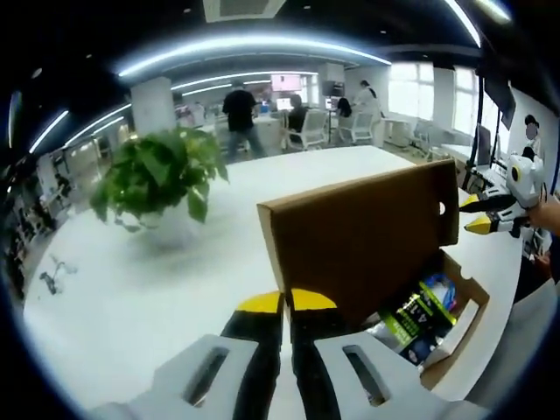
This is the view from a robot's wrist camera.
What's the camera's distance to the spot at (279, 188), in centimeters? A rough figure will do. about 66 cm
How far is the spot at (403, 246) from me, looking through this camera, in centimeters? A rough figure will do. about 19 cm
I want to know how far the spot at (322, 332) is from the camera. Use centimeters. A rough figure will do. about 6 cm
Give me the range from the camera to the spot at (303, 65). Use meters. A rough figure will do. about 4.42 m
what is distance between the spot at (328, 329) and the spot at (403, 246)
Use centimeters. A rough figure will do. about 18 cm
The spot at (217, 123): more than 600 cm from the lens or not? no
